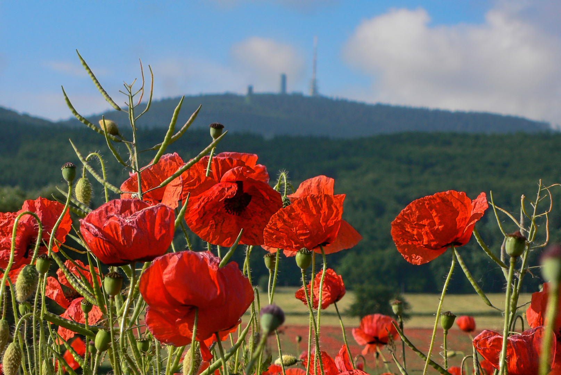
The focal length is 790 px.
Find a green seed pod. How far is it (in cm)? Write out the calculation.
Position in the image: (26, 283)
Edges: (19, 301), (32, 266)
Apparent size = √((32 − 19)² + (301 − 266)²) = 37 px
Actual size ≈ 2.5 cm
Distance = focal length × actual size ÷ apparent size = 790 × 2.5 ÷ 37 = 53.4 cm
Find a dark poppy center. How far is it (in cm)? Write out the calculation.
Position in the image: (237, 200)
Edges: (230, 214), (243, 181)
Apparent size = √((243 − 230)² + (214 − 181)²) = 35 px
Actual size ≈ 2.8 cm
Distance = focal length × actual size ÷ apparent size = 790 × 2.8 ÷ 35 = 63.2 cm
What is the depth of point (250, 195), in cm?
63.5
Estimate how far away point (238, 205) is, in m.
0.63
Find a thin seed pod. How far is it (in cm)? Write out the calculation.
Position in the image: (168, 133)
Edges: (153, 165), (184, 96)
Apparent size = √((184 − 153)² + (165 − 96)²) = 76 px
Actual size ≈ 5.2 cm
Distance = focal length × actual size ÷ apparent size = 790 × 5.2 ÷ 76 = 54.1 cm
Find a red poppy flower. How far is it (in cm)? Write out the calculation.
Position in the image: (192, 292)
Edges: (145, 300), (252, 290)
Apparent size = √((252 − 145)² + (300 − 290)²) = 107 px
Actual size ≈ 6.4 cm
Distance = focal length × actual size ÷ apparent size = 790 × 6.4 ÷ 107 = 47.3 cm
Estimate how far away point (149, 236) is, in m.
0.49
